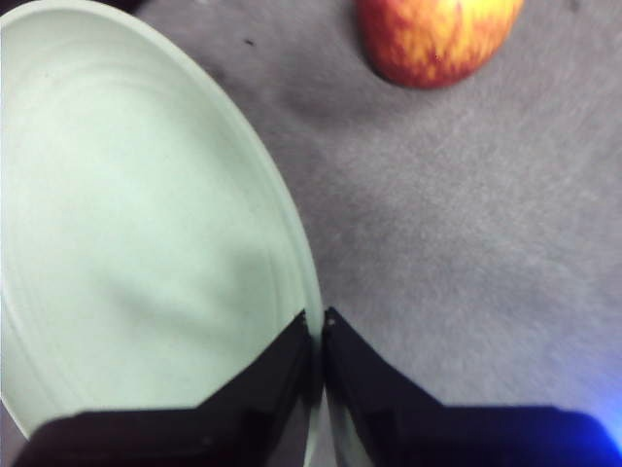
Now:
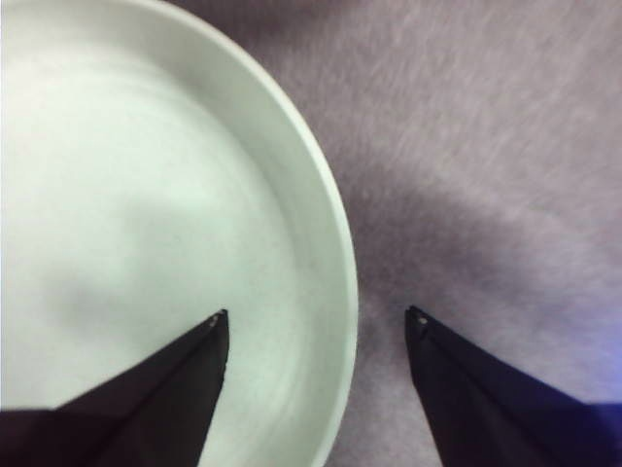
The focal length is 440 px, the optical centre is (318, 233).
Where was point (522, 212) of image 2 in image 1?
[540, 260]
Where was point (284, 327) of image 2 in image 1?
hidden
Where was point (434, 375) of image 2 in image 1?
on the gripper
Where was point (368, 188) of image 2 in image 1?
[426, 231]
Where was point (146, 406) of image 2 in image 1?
on the gripper
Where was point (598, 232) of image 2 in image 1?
[596, 280]
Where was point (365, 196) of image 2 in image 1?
[423, 236]
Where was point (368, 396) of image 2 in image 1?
hidden
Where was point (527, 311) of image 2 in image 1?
[539, 334]
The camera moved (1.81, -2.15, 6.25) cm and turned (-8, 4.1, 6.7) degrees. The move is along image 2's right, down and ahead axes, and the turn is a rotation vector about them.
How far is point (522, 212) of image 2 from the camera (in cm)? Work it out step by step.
Same point in image 1: (540, 260)
Lens distortion: small
Without the rotation = (540, 260) rotated by (8, -4.1, -6.7) degrees = (501, 175)
Parallax in y = 175 - 212 = -37 px
Pixels from centre = 175 - 233 = -58 px
Depth = (focal length · move down - pixels from centre · move ahead) / parallax = (440 · (-2.15) - (-58) · 6.25) / (-37) = (-946 - (-362.5)) / (-37) = -583.5 / (-37) = 15.8 cm
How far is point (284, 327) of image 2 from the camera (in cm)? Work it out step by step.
Same point in image 1: hidden, so can't triangulate
Depth ≈ 16.1 cm
